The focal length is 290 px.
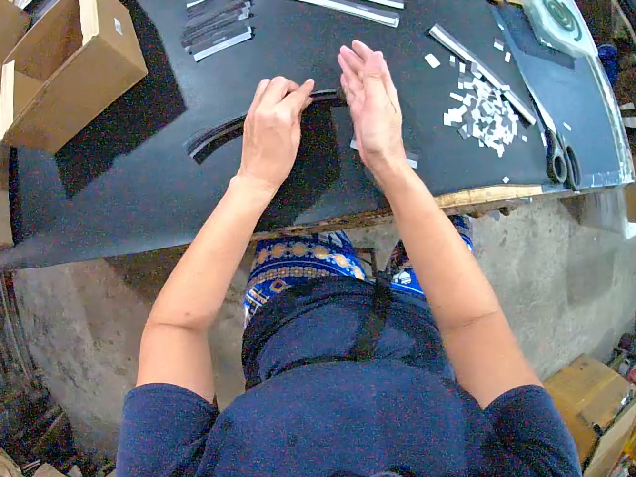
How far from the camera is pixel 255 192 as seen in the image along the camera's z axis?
0.970 ft

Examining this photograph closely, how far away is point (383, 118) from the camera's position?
9.73 inches

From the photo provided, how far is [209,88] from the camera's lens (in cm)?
33.5

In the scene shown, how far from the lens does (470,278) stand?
0.281 meters

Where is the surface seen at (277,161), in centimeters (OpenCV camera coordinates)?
(-4.1, -8.0, 29.3)

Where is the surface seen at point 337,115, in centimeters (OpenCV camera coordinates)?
(2.7, -14.8, 33.2)

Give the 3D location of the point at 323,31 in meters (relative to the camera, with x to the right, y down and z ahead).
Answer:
(0.016, -0.280, 0.325)

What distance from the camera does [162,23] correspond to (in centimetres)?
31.8

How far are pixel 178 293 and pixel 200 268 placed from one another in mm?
39

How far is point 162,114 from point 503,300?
1386 mm

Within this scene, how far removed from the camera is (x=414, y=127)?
333 millimetres

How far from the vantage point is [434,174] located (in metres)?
0.337

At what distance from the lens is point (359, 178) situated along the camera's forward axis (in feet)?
1.128

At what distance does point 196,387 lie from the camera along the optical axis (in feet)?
0.743
